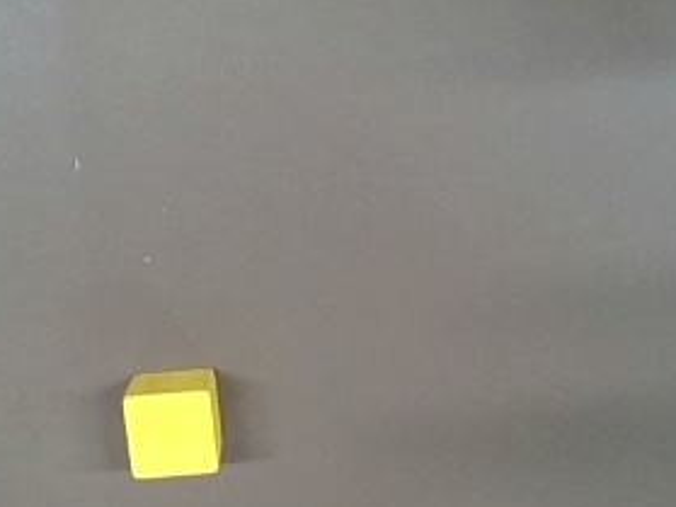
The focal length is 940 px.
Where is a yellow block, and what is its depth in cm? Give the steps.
Position in the image: (168, 406)
Edge pixels: (127, 428), (219, 420)
Apparent size = sqrt((219 - 127)^2 + (428 - 420)^2) = 92 px
Physical size: about 5.1 cm
Depth = focal length * physical size / apparent size = 940 * 5.1 / 92 = 52.1 cm
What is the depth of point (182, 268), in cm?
55.7
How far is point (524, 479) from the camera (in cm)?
58.0
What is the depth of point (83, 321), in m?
0.565
